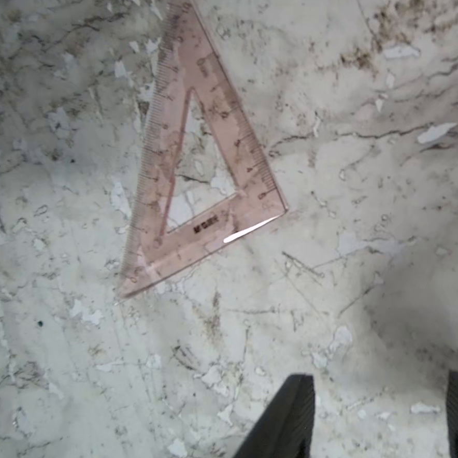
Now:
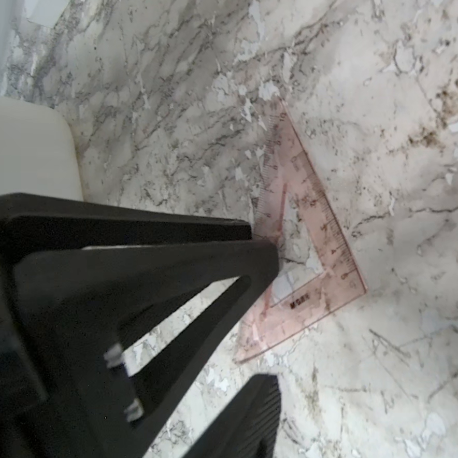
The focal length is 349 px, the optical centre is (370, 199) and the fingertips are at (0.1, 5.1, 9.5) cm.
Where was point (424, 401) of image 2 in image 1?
[334, 317]
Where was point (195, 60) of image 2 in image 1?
out of view
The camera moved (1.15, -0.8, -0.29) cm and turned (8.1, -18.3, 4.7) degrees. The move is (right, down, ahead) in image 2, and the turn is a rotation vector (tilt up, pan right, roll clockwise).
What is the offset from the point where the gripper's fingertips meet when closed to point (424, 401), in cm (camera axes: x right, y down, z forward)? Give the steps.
Match in image 1: (334, 317)
Lens distortion: small
Corrected for the turn = (334, 317) rotated by (-8.1, 18.3, -4.7) degrees = (461, 377)
Shift in x = 461 - 424 = 37 px
Pixels from centre = 461 - 370 = 91 px
Depth = (focal length * move right - pixels from centre * move ahead) / shift = (349 * 1.15 - 91 * (-0.29)) / 37 = (401.35 - (-26.39)) / 37 = 427.74 / 37 = 11.6 cm
Right of the camera ≈ 1.8 cm
Down from the camera ≈ 6.3 cm
From the fingertips = (right, down, depth) - fingertips = (1.8, 6.3, 11.6) - (0.1, 5.1, 9.5) = (1.7, 1.2, 2.1) cm
Is that point where the fingertips would close? no
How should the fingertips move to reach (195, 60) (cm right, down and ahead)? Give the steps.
Match in image 1: out of view, so can't triangulate
Estimated depth ≈ 18.5 cm
Right of the camera ≈ -9.4 cm
Down from the camera ≈ -6.9 cm
From the fingertips = (right, down, depth) - fingertips = (-9.4, -6.9, 18.5) - (0.1, 5.1, 9.5) = (-9.5, -12.0, 9.0) cm
Is that point where the fingertips would close? no
